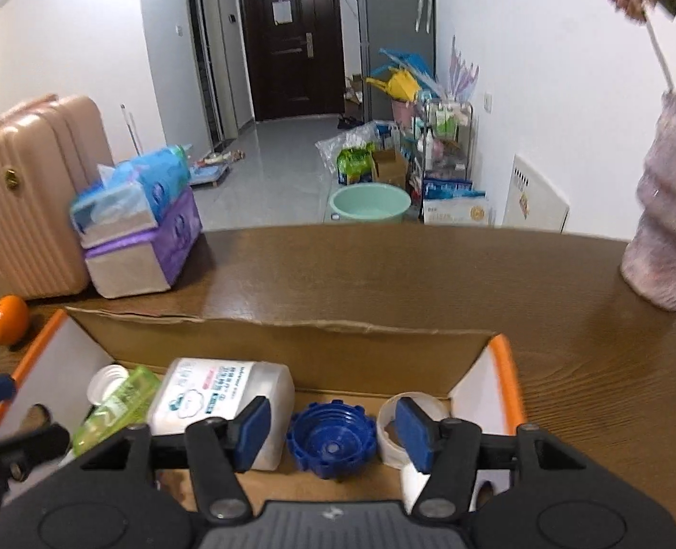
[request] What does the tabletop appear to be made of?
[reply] Wood, or a wood-look finish
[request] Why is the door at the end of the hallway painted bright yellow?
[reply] The door isn't bright yellow; it is dark brown.
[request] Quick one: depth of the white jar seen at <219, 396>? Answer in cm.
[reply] Depth: 19.6 centimetres.
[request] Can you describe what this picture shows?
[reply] A gripper is held over an open box of small items on a brown table, with a suitcase, tissue packs and a cluttered hallway leading to a door beyond.
